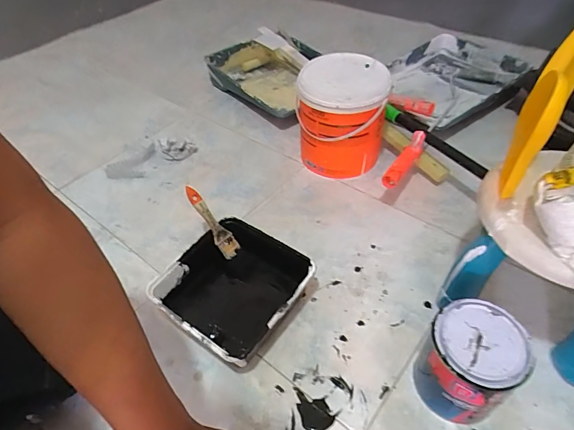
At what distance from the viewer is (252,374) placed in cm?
55.9

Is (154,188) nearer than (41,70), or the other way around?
(154,188)

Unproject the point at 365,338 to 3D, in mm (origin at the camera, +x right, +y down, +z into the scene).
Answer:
(118, 187, 587)

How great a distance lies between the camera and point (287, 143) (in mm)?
910

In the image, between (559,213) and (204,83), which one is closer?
(559,213)

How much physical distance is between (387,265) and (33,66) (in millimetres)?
1265

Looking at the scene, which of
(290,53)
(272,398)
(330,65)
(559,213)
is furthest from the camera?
(290,53)

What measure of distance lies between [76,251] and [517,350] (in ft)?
1.505

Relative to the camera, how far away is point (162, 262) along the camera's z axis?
70.7cm

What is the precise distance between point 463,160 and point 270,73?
61.3 centimetres

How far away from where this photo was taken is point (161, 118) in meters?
0.984

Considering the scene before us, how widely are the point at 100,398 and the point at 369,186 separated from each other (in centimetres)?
61.4

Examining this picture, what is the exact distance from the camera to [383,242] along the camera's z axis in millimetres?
701

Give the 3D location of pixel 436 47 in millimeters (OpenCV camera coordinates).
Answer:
(400, -447, 1033)

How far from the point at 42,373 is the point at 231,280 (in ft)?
0.928

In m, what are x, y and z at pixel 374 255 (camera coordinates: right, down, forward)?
(0.156, 0.072, 0.686)

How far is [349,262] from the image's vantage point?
2.227ft

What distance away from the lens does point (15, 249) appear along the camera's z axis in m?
0.276

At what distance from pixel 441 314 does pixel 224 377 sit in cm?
31.2

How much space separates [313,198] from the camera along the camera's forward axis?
79.4 cm

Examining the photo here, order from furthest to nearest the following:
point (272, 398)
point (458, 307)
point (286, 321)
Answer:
point (286, 321) > point (272, 398) > point (458, 307)

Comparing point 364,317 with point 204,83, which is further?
point 204,83

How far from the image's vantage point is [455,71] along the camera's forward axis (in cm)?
103.3
